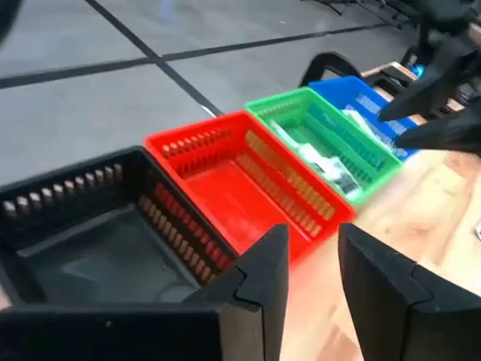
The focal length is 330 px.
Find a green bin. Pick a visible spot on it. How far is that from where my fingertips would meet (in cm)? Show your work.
Where the fingertips would meet: pixel (315, 240), depth ≈ 11.0 cm
Green bin: pixel (329, 150), depth ≈ 40.9 cm
Forward = object depth - fingertip depth = 40.9 - 11.0 = 29.9 cm
Right of the fingertips ≈ 4.5 cm
Down from the fingertips ≈ -6.0 cm
Total distance = √(forward² + right² + down²) = √(29.9² + 4.5² + (-6.0)²) = 30.8 cm
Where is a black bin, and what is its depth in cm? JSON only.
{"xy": [73, 236], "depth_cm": 23.7}
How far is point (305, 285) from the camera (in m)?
0.281
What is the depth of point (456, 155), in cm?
55.2
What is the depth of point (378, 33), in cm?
401.8
